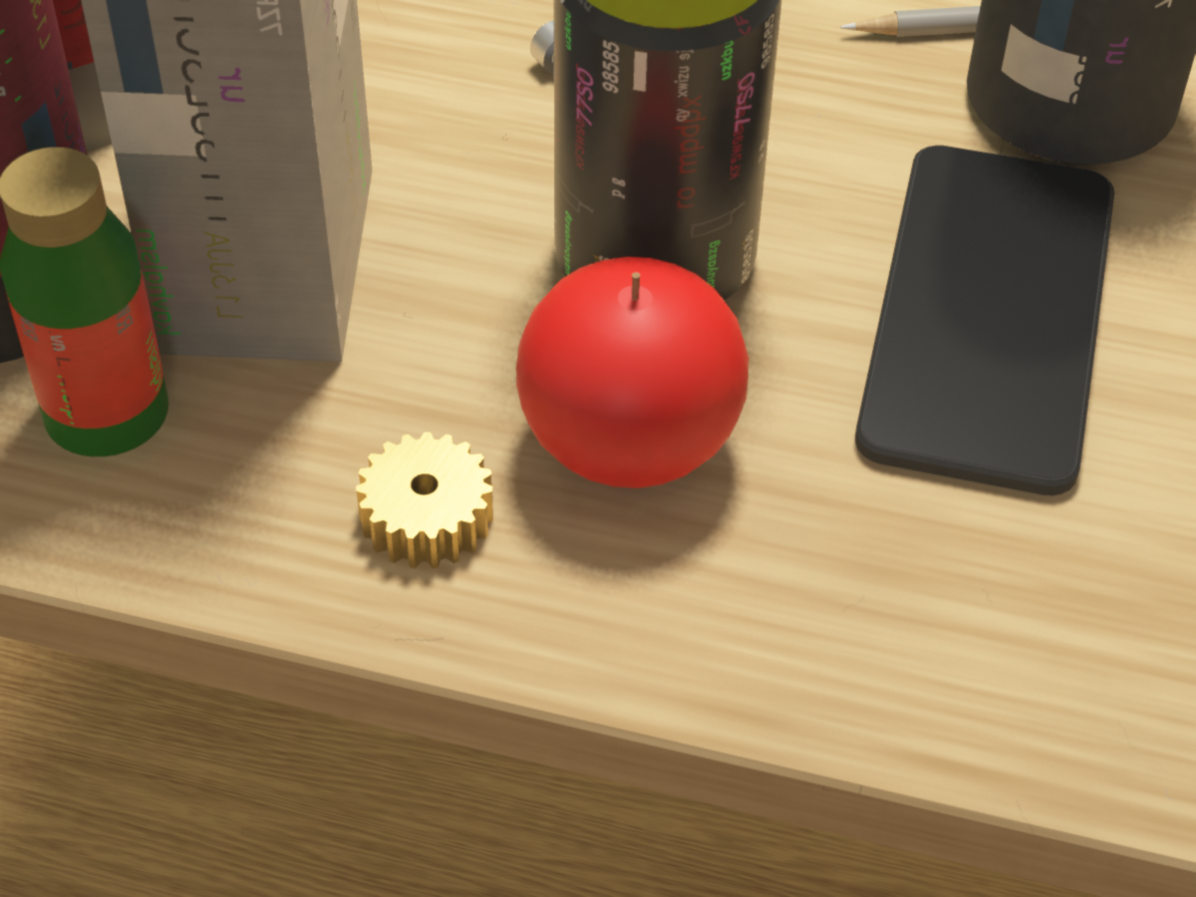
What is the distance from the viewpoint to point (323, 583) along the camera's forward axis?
2.266 feet

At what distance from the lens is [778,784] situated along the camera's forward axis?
655 mm

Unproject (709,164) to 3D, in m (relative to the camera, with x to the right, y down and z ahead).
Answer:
(0.036, -0.092, 0.706)

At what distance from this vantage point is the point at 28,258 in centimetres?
66.0

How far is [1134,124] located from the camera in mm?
799

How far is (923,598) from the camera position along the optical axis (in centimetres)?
69.0

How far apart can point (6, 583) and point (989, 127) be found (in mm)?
397

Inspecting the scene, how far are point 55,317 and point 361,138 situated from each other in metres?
0.152

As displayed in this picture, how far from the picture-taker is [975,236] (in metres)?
0.783

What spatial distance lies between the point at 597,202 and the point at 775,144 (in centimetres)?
12.5

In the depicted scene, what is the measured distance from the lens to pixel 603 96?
2.257ft

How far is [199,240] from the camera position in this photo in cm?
70.7

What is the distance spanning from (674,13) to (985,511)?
0.193m

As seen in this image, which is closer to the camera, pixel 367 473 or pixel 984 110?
pixel 367 473

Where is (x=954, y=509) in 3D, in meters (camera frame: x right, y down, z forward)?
(0.117, 0.020, 0.713)

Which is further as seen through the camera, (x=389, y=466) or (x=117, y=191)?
(x=117, y=191)

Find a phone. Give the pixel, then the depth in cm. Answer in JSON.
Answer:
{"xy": [989, 322], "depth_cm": 75.6}

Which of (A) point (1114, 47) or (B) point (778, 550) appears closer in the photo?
(B) point (778, 550)
